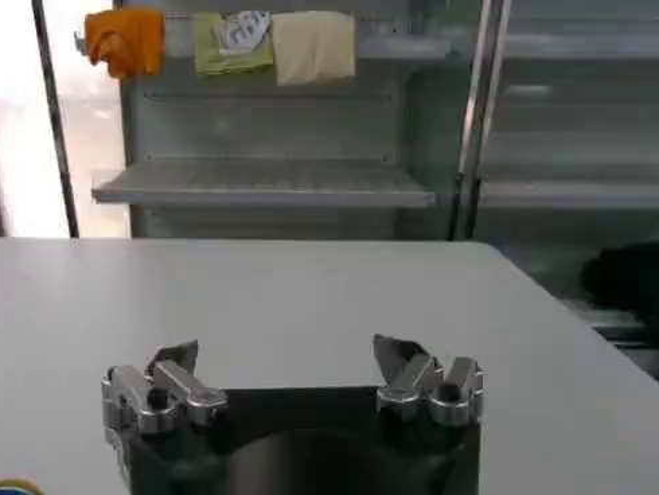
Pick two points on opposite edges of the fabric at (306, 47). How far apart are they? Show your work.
Physical size ≈ 18.7 cm
Edge pixels: (274, 50), (353, 45)
Size in the image = √((353 - 274)² + (50 - 45)²) = 79 px
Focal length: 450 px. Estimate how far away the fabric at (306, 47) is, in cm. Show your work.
Distance from the camera = focal length · physical size / size in the image = 450 · 18.7 / 79 = 106.5 cm
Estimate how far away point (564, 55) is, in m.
1.05
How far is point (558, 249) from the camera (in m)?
1.57
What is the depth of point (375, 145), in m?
1.49
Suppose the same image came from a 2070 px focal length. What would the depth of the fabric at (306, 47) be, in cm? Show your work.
Distance from the camera = focal length · physical size / size in the image = 2070 · 18.7 / 79 = 490.0 cm
